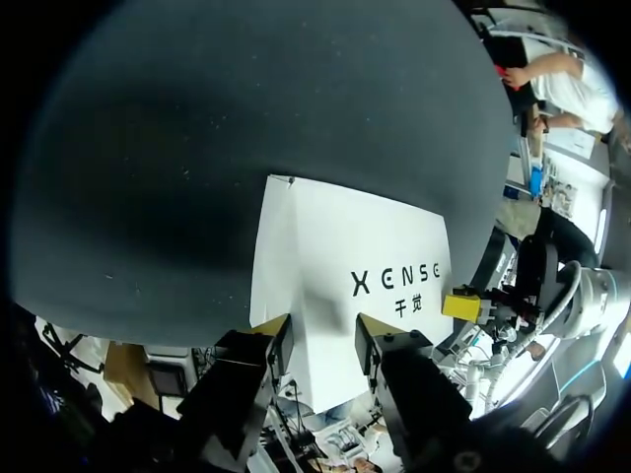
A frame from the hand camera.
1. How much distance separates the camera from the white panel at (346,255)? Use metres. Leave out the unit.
0.131
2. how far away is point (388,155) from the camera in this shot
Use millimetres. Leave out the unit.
195
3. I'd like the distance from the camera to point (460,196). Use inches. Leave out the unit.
12.1
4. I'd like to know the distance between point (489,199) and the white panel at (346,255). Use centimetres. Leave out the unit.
51.0
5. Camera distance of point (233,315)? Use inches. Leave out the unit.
6.9
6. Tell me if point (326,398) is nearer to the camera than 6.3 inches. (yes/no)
Yes.
